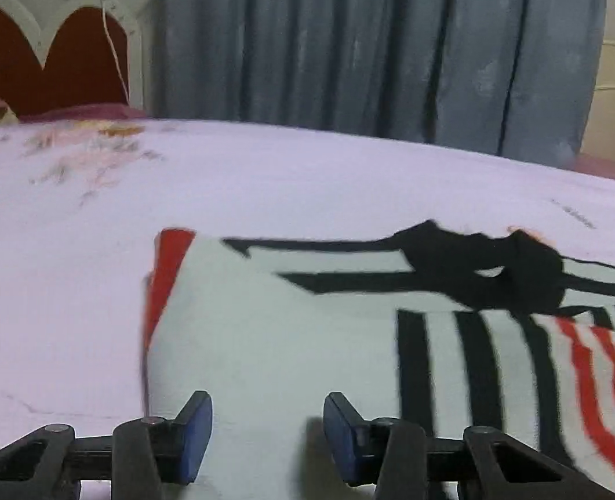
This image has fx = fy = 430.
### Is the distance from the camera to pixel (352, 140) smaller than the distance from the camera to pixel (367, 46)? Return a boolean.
True

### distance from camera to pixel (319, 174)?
413 mm

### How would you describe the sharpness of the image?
The image is somewhat soft and lacks fine detail.

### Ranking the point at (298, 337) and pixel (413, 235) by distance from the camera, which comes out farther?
Pixel (413, 235)

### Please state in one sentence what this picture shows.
The picture shows a partly folded white garment with black and red stripes lying on a pale lavender surface, with dark gripper fingers in the foreground.

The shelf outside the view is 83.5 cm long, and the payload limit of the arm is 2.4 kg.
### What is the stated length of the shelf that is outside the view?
The stated length of the shelf is 83.5 cm.

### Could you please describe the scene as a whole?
A white fabric item with black and red stripes lies on a pale lavender, cloth-like surface that bears a faded floral pattern at the upper left. Two dark gripper fingers are visible along the bottom edge. A grey-blue curtain hangs in the background, with a reddish-brown panel with a cream border to its left.

